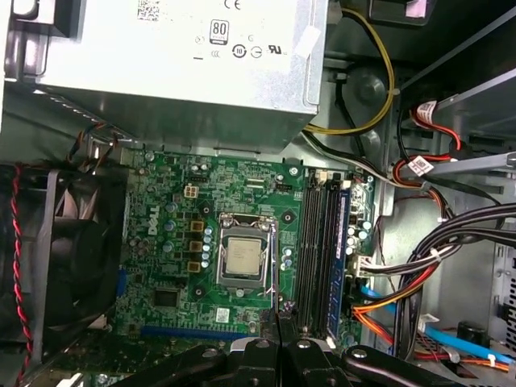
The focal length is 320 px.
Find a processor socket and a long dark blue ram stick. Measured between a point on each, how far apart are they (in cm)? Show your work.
Processor socket: at (243, 260), depth: about 28.7 cm
Long dark blue ram stick: at (343, 258), depth: about 26.7 cm
Offset across the image: about 8.4 cm
Depth offset = 28.7 - 26.7 = 2.0 cm
Total distance = sqrt(offset across the image^2 + depth offset^2) = sqrt(8.4^2 + 2.0^2) = 8.6 cm
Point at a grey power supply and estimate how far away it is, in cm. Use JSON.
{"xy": [186, 65], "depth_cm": 15.1}
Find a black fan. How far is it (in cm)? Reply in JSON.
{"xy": [73, 258], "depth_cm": 17.7}
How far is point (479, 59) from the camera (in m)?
0.205
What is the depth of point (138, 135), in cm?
26.0
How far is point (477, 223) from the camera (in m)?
0.239
